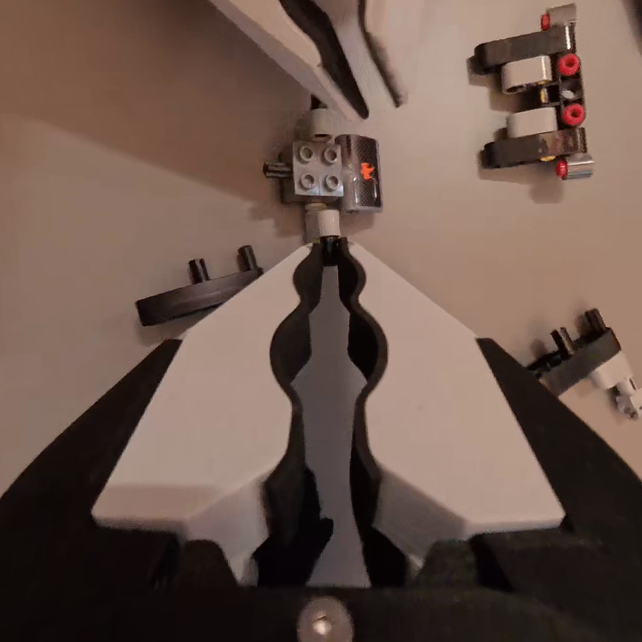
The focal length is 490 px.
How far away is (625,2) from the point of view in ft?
0.535

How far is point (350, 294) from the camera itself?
0.125m

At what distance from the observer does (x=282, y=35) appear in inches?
4.30

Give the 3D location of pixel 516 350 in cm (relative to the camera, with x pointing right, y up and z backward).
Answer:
(6.8, -0.9, -16.7)

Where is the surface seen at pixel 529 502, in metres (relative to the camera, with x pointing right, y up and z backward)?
(0.028, -0.024, -0.067)

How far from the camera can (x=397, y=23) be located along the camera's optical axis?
0.107 metres

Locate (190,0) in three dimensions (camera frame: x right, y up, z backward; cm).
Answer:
(-4.4, 10.8, -15.7)

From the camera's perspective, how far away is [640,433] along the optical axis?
17.0 centimetres

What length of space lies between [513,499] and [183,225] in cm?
13.1

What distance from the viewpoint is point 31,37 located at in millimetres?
156

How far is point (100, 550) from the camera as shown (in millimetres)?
62

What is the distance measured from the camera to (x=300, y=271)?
0.381 feet

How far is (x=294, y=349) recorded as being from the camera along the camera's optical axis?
0.103 meters
